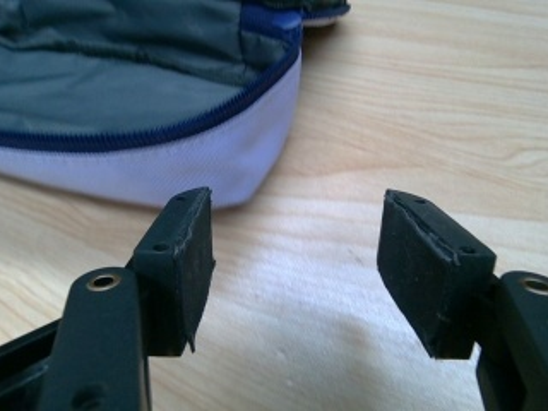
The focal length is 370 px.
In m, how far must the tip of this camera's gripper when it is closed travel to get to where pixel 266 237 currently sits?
0.034

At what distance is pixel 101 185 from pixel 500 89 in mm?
194

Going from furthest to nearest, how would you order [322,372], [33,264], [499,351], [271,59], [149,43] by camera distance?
[149,43]
[271,59]
[33,264]
[322,372]
[499,351]

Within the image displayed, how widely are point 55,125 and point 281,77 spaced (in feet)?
0.384

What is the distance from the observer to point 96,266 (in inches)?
5.51

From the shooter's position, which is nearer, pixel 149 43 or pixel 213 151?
pixel 213 151

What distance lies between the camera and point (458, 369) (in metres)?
0.114

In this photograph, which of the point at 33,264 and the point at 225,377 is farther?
the point at 33,264

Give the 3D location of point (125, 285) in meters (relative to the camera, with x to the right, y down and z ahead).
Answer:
(-0.027, 0.014, 0.066)

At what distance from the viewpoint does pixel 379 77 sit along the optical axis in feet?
0.660

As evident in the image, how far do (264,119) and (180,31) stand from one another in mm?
94

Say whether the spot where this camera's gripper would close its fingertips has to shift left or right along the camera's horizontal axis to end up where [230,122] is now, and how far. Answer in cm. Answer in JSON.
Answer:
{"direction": "left", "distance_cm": 2.1}

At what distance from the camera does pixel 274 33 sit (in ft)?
0.554

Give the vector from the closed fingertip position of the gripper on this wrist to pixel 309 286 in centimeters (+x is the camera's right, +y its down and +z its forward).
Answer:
(0.6, 2.2, 2.0)

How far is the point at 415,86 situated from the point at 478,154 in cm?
5.3

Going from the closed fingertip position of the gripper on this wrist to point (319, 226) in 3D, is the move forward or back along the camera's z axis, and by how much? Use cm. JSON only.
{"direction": "forward", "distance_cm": 3.4}

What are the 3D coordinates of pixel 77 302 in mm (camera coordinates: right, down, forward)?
(-33, 16, 62)

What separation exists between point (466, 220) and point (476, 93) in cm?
8.2

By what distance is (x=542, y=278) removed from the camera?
0.069 m

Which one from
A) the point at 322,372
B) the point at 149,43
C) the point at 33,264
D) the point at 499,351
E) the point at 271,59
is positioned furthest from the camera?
the point at 149,43

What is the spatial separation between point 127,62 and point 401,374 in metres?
0.202

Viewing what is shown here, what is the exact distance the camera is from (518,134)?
0.172 metres

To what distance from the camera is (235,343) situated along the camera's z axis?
12.1cm

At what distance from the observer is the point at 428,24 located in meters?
0.232

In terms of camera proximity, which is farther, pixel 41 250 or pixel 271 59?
pixel 271 59

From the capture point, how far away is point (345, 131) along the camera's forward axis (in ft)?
0.583

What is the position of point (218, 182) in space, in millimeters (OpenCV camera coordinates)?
(-19, -8, 130)
